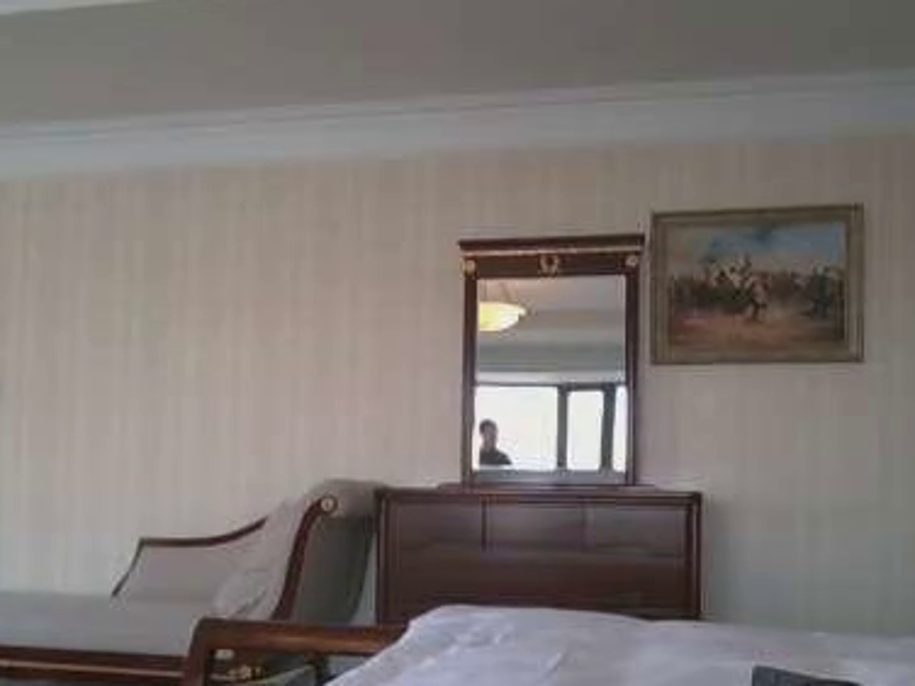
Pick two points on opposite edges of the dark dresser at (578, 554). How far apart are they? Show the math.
Real span ≈ 111.3 cm
Edge pixels: (378, 554), (699, 554)
Apparent span = 699 − 378 = 321 px
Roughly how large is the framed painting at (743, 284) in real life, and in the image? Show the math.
Real span ≈ 76.7 cm
Edge pixels: (653, 286), (860, 283)
Apparent span = √((860 − 653)² + (286 − 283)²) = 207 px
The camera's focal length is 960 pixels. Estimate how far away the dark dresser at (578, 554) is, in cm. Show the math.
Distance from the camera = focal length × real span / apparent span = 960 × 111.3 / 321 = 332.9 cm
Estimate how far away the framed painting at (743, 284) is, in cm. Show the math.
Distance from the camera = focal length × real span / apparent span = 960 × 76.7 / 207 = 355.7 cm
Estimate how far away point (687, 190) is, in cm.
371.6
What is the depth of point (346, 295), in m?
3.946
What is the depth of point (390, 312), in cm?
391.3
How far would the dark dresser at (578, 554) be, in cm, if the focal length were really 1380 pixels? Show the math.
Distance from the camera = focal length × real span / apparent span = 1380 × 111.3 / 321 = 478.5 cm
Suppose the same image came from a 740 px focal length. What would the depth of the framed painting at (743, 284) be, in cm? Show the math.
Distance from the camera = focal length × real span / apparent span = 740 × 76.7 / 207 = 274.2 cm
